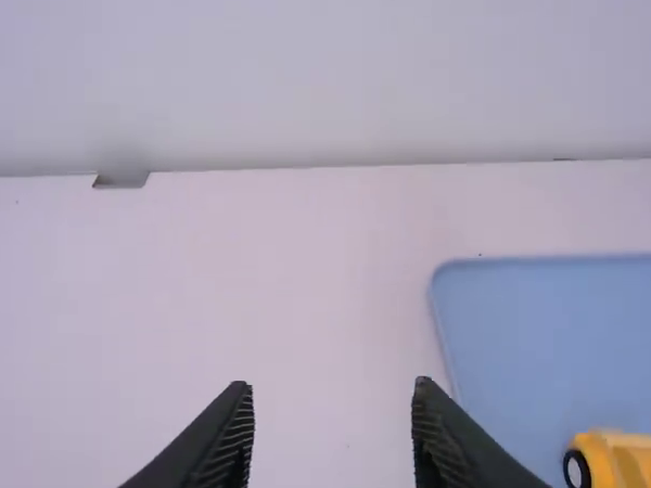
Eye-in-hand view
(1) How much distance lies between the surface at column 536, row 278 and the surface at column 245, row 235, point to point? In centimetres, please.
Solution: around 29.4 centimetres
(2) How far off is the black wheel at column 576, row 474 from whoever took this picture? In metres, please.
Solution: around 0.271 metres
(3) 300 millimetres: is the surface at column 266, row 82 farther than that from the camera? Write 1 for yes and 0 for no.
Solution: 1
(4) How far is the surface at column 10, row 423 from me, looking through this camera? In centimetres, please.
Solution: around 31.4 centimetres
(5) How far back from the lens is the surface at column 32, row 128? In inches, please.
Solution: around 20.5 inches
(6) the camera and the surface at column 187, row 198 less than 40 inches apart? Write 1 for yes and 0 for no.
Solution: 1
